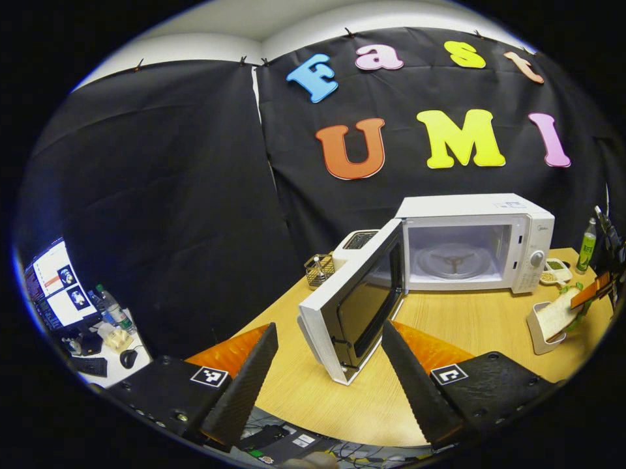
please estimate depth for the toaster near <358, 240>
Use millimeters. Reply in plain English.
The toaster near <358, 240> lies at roughly 577 millimeters from the camera.
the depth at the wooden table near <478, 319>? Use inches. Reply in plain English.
From where the picture was taken, the wooden table near <478, 319> is about 12.4 inches away.
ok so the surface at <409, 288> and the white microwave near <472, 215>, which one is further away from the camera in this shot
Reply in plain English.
Of the two, the surface at <409, 288> and the white microwave near <472, 215>, the farther is the surface at <409, 288>.
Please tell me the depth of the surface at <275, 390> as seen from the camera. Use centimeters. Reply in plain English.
In camera coordinates, the surface at <275, 390> has a depth of 28.1 centimeters.
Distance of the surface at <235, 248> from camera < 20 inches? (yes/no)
no
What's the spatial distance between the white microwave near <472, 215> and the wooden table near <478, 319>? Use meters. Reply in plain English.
The estimated distance from the wooden table near <478, 319> to the white microwave near <472, 215> is 0.267 meters.
